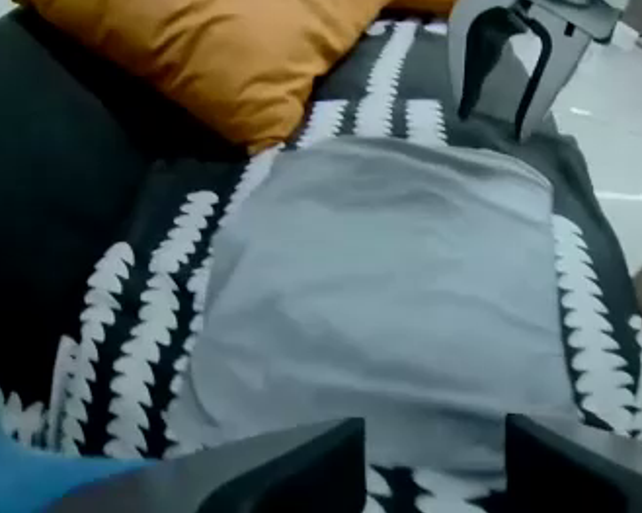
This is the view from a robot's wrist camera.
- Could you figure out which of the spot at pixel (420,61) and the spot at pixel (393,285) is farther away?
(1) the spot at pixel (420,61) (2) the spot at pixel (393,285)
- (1)
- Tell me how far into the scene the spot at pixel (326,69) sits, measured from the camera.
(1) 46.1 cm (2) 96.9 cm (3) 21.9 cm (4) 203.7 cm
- (1)
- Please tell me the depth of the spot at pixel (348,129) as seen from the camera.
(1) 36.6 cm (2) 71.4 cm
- (1)
